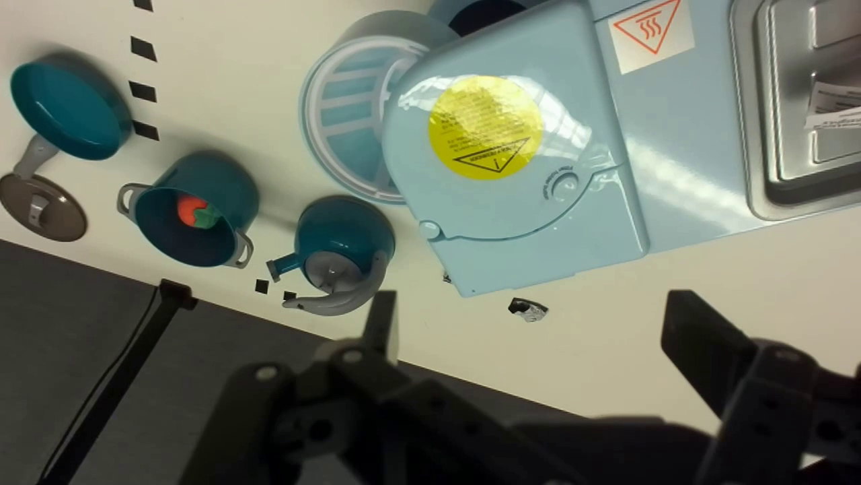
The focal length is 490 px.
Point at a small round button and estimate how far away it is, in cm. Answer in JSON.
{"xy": [563, 190], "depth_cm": 30.0}
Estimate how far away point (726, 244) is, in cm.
54.5
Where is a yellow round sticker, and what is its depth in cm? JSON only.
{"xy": [485, 126], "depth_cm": 28.1}
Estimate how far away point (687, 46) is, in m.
0.245
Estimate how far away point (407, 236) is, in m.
0.607
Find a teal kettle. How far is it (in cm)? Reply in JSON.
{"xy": [342, 254], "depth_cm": 55.9}
